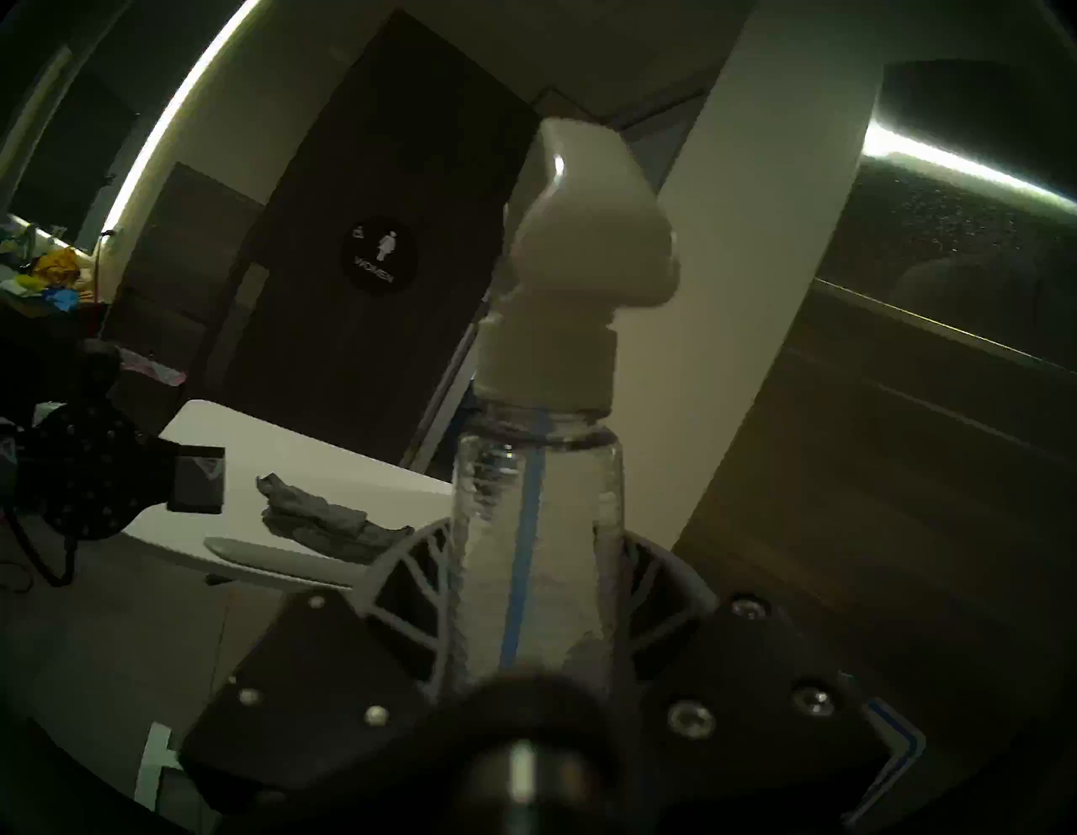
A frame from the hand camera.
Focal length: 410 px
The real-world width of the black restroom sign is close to 28.6 centimetres.
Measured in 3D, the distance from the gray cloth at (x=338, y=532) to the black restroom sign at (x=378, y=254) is 132.4 centimetres.
